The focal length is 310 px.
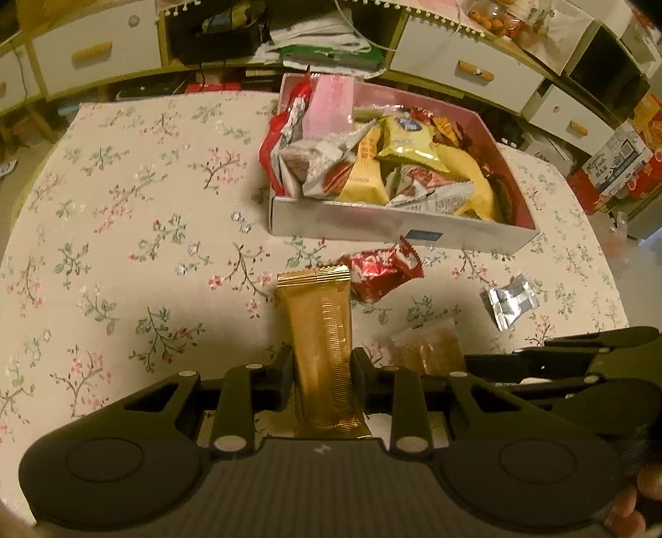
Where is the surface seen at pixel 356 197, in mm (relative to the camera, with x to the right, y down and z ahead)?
(28, -68, 236)

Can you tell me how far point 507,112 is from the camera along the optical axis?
773mm

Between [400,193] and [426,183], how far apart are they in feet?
0.077

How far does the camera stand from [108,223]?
21.3cm

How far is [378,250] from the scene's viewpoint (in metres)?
0.218

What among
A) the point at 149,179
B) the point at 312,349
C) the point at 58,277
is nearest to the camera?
the point at 312,349

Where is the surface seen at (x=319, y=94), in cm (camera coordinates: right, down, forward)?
(-0.2, -15.8, 22.4)

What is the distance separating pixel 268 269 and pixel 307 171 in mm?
79

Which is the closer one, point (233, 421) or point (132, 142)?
point (233, 421)

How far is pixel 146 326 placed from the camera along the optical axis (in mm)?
188

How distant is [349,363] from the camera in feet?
0.457

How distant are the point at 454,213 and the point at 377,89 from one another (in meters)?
0.186

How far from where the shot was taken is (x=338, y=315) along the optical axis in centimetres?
14.7

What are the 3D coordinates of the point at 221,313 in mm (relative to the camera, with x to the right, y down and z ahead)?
(-69, 21, 204)

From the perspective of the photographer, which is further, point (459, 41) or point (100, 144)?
point (459, 41)

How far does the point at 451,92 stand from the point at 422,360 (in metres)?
0.818

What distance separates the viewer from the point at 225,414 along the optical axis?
71mm

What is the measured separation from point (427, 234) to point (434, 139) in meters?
0.131

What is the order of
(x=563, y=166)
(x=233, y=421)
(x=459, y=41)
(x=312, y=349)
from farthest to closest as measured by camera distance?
(x=563, y=166), (x=459, y=41), (x=312, y=349), (x=233, y=421)

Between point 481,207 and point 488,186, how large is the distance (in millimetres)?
23

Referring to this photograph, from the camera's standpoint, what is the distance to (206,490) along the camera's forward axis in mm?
44

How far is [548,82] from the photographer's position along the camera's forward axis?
583mm

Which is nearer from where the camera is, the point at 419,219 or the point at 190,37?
the point at 419,219
